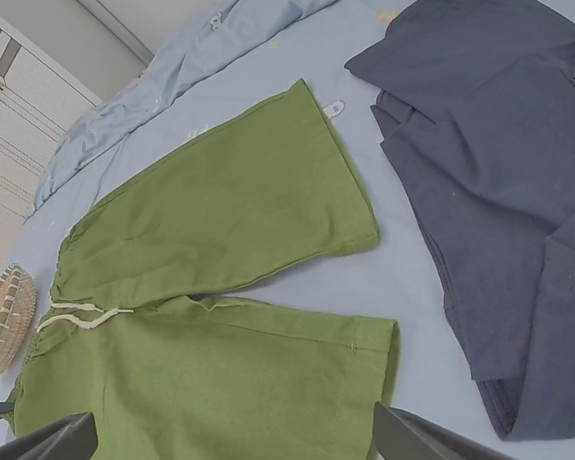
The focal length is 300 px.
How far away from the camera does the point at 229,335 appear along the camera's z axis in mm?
217

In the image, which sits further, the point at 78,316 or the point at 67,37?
the point at 67,37

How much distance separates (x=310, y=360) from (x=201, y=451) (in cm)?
10.1

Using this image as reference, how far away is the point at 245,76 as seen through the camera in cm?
49.7

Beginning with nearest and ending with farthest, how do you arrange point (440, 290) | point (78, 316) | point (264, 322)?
point (440, 290) → point (264, 322) → point (78, 316)

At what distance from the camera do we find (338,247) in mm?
218

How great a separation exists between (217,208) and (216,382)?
175 mm

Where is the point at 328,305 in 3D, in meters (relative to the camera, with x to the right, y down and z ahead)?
(0.029, 0.051, 0.204)

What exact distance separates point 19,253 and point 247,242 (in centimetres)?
107.2

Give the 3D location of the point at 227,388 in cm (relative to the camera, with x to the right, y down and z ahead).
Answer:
(-3.9, 11.1, 19.0)

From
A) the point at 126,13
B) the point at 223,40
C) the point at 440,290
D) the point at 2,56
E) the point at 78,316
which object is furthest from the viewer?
the point at 126,13

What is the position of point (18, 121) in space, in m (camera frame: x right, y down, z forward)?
(-1.405, -0.648, 1.181)

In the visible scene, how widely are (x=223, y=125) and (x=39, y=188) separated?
40.84 inches

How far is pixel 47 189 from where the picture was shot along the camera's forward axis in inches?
35.95

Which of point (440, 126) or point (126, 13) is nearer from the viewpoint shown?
point (440, 126)

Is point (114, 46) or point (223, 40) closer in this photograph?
point (223, 40)

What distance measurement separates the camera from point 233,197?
307 millimetres

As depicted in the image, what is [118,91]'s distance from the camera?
4.239 feet

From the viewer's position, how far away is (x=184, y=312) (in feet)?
0.799

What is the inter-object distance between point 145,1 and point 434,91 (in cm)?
168.9

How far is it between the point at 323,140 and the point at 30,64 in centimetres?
150.3

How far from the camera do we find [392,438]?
0.077 metres

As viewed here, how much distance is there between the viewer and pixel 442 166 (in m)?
0.212
